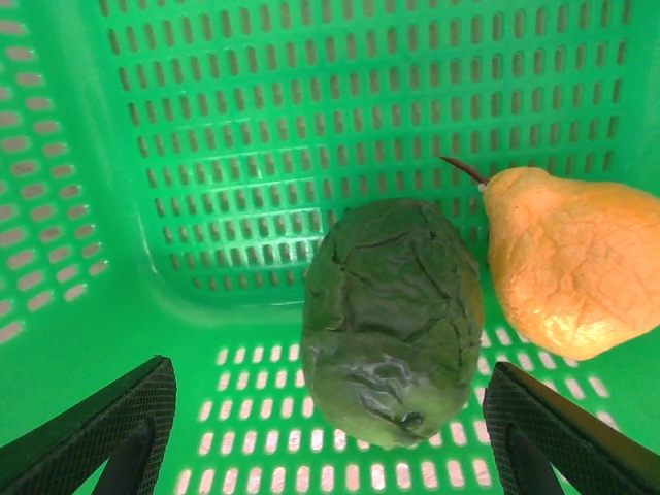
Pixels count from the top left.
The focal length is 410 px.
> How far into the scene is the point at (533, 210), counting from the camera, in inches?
4.6 in
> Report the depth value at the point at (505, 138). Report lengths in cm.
14.1 cm
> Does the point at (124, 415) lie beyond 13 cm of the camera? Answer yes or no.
no
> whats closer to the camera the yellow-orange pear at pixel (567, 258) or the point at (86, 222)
the yellow-orange pear at pixel (567, 258)
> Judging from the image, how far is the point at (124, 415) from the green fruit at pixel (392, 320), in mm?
58 mm
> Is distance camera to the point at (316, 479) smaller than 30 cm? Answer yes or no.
yes
